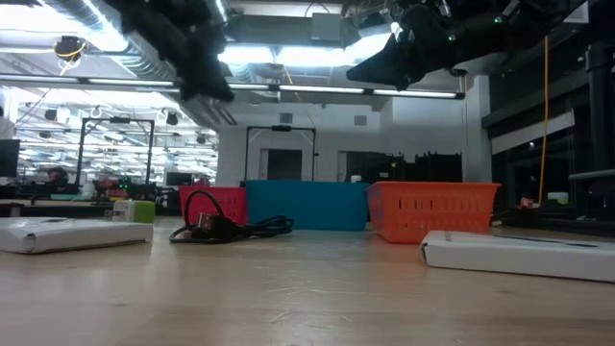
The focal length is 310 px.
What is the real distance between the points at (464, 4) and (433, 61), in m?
0.089
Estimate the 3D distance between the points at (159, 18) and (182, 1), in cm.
6.1
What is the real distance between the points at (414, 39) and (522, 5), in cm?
17.1
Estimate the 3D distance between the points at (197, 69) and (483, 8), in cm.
43.5
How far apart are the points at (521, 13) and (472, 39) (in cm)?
6.6
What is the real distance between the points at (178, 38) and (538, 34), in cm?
53.0
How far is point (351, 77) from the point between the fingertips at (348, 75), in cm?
0.7
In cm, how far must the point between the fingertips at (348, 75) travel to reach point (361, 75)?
2.1
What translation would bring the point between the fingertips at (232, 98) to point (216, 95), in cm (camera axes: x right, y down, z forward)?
-2.7, -0.5, -0.2
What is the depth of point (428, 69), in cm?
41.3
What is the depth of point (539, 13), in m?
0.382
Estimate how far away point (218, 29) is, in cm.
49.4
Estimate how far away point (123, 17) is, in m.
0.511
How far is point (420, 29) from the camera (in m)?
0.342
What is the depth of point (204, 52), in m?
0.523
